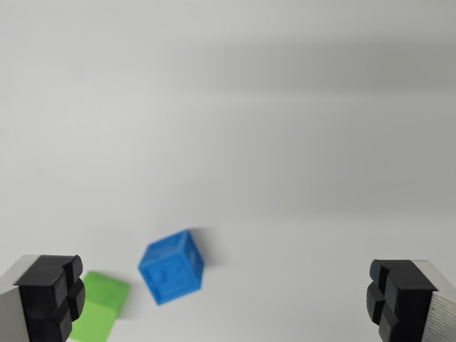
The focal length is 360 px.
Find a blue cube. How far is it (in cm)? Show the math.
Location: (172, 265)
Edge pixels: (144, 279), (200, 256)
Size in pixels = sqrt((200 - 144)^2 + (279 - 256)^2) = 61 px
Physical size ≈ 7.1 cm
Depth = focal length * physical size / size in pixels = 360 * 7.1 / 61 = 41.9 cm
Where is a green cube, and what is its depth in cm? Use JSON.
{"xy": [107, 292], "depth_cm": 43.2}
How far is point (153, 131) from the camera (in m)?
0.410
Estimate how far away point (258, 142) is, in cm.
41.6
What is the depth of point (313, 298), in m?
0.468
